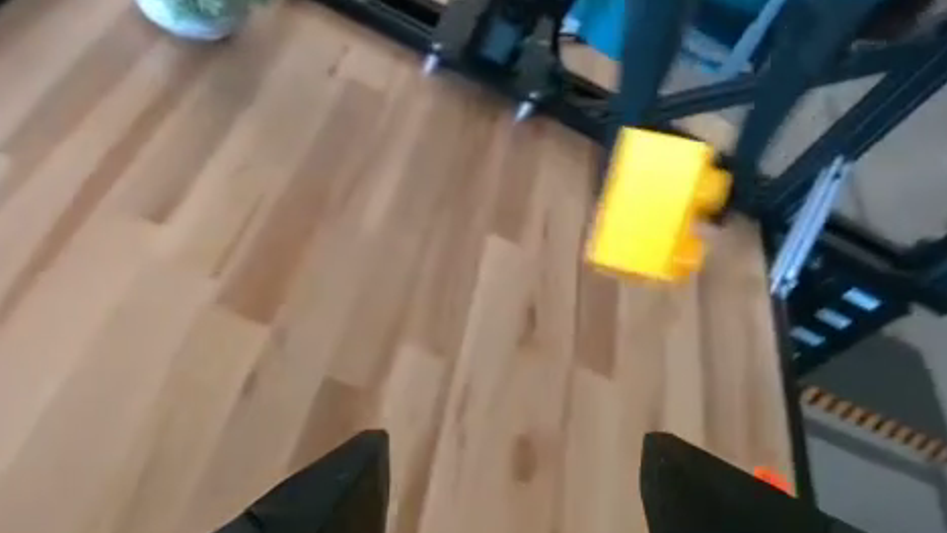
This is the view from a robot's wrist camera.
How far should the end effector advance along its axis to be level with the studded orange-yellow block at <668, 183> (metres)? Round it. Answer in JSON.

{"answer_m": 0.07}

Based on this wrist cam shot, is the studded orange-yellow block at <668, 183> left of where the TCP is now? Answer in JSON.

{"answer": false}

